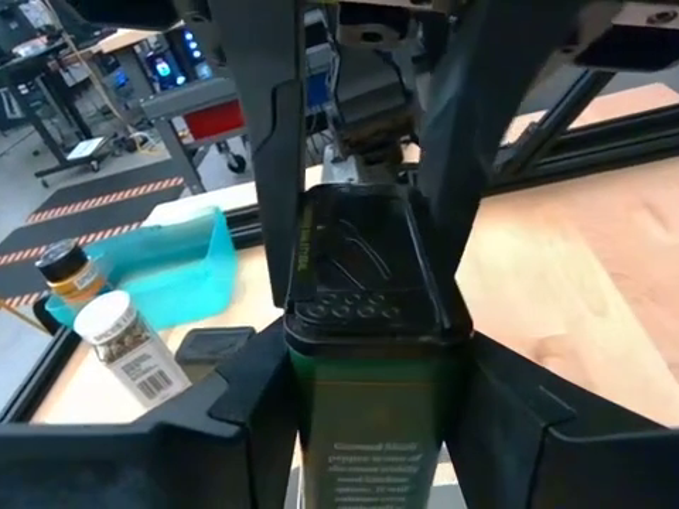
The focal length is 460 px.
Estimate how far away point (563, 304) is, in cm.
35.7
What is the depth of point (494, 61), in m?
0.096
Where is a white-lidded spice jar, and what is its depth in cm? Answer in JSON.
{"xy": [111, 325], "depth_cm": 33.7}
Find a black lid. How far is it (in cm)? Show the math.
Location: (64, 259)
Edge pixels: (43, 275), (79, 246)
Apparent size = √((79 - 43)² + (275 - 246)²) = 46 px
Real size ≈ 4.3 cm
Distance from the camera = focal length × real size / apparent size = 460 × 4.3 / 46 = 43.0 cm
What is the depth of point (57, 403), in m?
0.447
